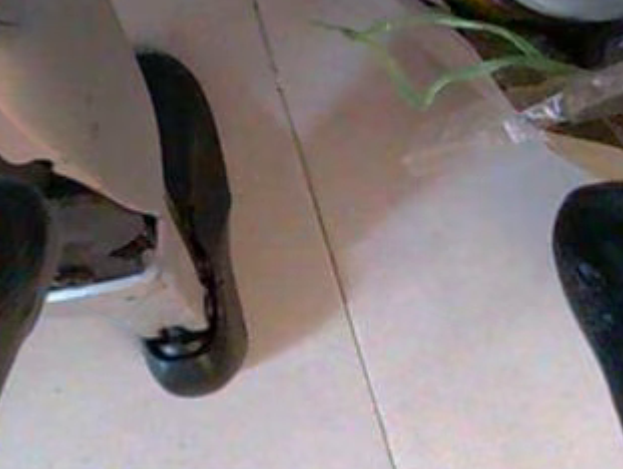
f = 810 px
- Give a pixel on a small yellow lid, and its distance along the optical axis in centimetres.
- Not in frame.
- Distance, point x=305, y=215 to point x=523, y=363, in centimetres?
- Approximately 17 cm.
